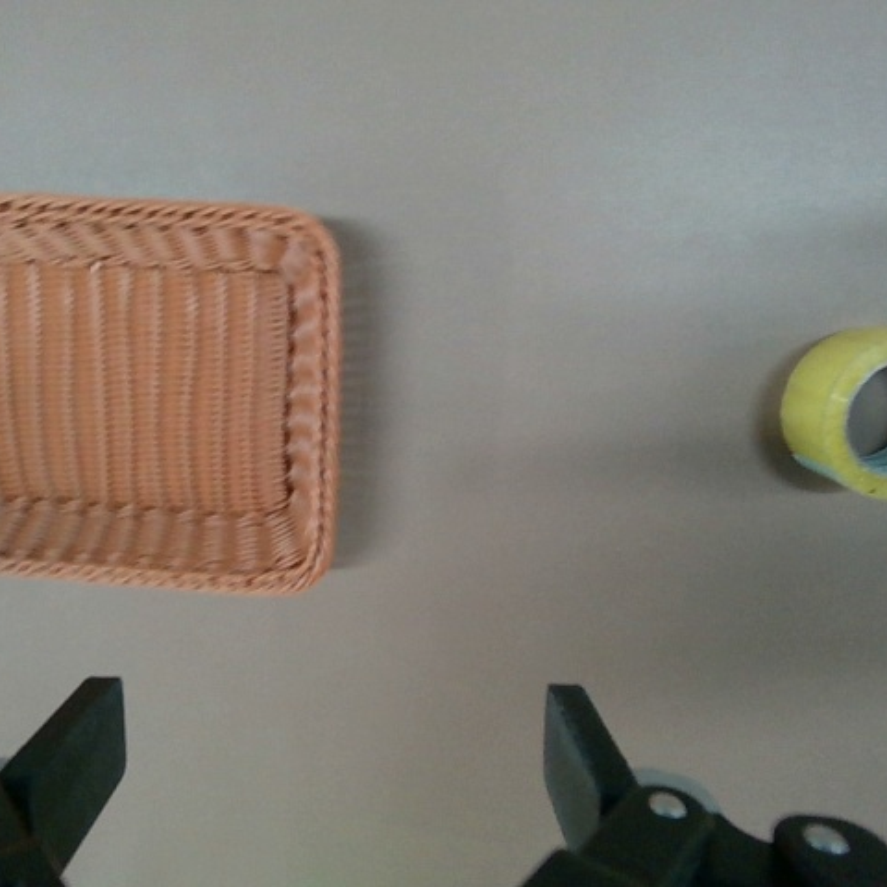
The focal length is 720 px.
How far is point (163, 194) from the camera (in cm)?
47.9
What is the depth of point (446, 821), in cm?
58.4
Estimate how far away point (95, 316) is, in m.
0.494
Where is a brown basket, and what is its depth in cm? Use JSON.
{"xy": [56, 387], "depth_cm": 50.7}
